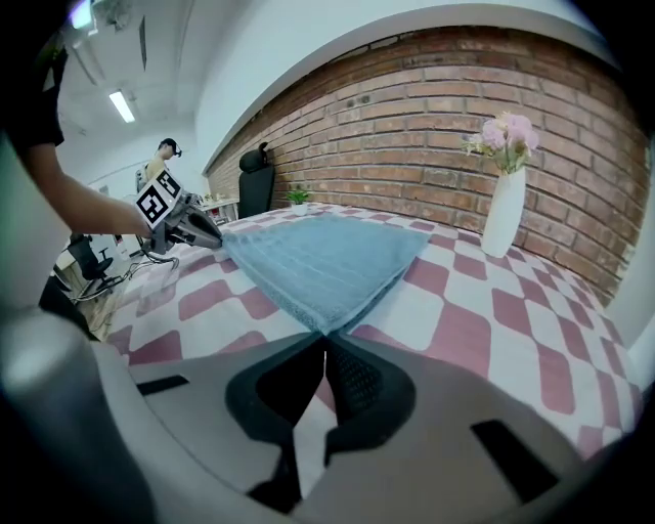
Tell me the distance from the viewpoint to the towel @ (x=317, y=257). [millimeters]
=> 263 millimeters
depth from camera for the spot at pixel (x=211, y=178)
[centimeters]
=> 264.1 centimeters
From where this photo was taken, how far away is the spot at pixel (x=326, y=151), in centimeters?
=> 64.4 centimeters
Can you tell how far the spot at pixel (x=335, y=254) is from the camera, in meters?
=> 0.270 meters
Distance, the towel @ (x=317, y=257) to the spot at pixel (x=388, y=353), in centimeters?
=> 20.3 centimeters
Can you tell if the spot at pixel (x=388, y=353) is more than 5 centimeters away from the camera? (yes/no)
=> Yes
